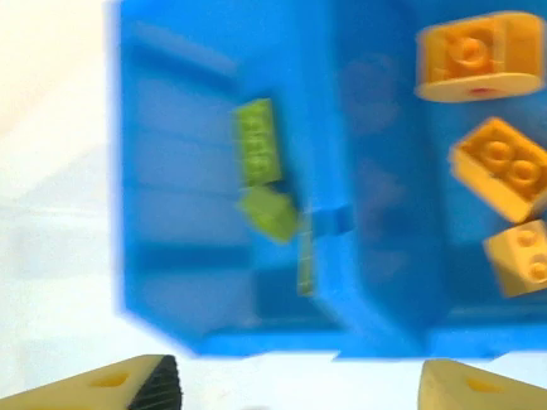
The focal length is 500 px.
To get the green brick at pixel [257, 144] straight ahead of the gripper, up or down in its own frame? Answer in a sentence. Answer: You'd move down.
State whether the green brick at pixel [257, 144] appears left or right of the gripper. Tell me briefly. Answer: Left, that's it.
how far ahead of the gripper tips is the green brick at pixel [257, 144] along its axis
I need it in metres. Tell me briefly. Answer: Roughly 0.281 m ahead of the tips.
